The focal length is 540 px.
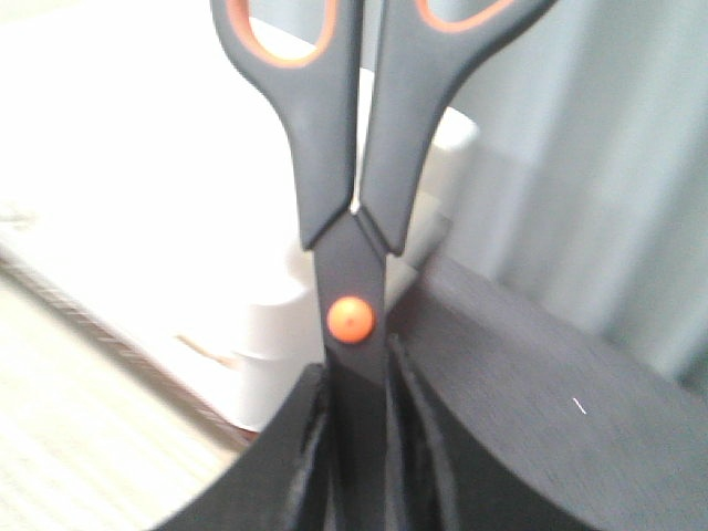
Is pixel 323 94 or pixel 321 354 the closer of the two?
pixel 323 94

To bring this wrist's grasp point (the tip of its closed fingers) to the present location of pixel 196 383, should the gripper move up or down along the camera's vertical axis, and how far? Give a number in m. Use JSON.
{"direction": "down", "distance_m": 0.039}

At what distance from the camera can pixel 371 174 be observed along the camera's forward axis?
90mm

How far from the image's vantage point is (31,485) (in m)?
0.332

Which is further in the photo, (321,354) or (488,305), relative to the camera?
(488,305)

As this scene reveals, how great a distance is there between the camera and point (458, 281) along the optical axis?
0.720 metres

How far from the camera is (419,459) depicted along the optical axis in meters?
0.080

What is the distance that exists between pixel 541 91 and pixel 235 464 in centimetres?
54.7

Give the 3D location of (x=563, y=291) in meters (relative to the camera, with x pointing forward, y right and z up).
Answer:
(0.663, 0.258, -0.047)

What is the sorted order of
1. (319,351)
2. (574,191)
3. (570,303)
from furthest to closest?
1. (570,303)
2. (574,191)
3. (319,351)

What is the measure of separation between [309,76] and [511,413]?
22.37 inches

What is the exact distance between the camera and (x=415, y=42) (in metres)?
0.084

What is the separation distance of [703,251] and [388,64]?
57.2cm

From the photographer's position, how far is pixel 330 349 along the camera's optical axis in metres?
0.100

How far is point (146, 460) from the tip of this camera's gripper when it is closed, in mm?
295

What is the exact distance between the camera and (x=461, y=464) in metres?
0.075

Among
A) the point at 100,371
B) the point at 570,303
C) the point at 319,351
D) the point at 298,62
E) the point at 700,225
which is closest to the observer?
the point at 298,62

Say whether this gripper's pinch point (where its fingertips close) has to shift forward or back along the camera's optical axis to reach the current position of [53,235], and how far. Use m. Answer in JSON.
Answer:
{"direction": "forward", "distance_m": 0.216}

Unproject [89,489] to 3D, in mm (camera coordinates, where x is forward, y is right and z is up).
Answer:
(337, -161, -145)

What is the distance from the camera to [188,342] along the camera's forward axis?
0.941 ft

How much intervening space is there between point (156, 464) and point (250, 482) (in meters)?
0.325

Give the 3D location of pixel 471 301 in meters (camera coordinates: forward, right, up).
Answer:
(0.697, 0.155, -0.062)

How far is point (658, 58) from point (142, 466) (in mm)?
520

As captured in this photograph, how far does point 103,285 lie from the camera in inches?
12.45

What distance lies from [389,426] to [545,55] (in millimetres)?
508

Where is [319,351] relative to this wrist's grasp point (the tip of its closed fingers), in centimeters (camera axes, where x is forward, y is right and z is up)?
(14.8, -1.8, -1.6)
